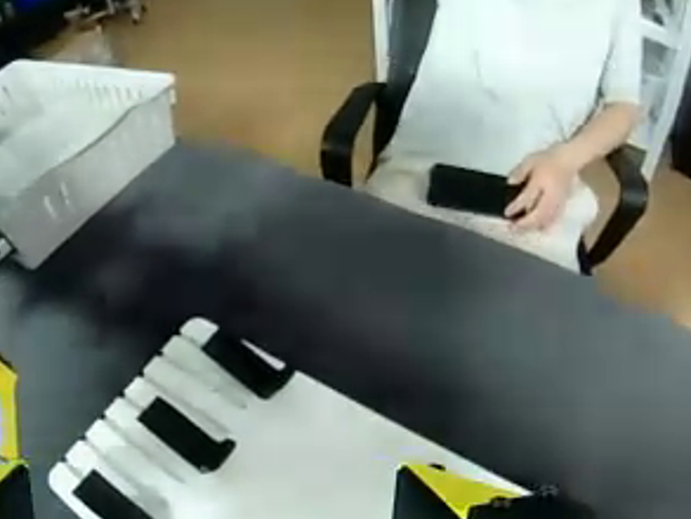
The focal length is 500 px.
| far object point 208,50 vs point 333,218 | point 208,50 |
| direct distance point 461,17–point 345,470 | 82 centimeters |
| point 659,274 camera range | 136 centimeters |
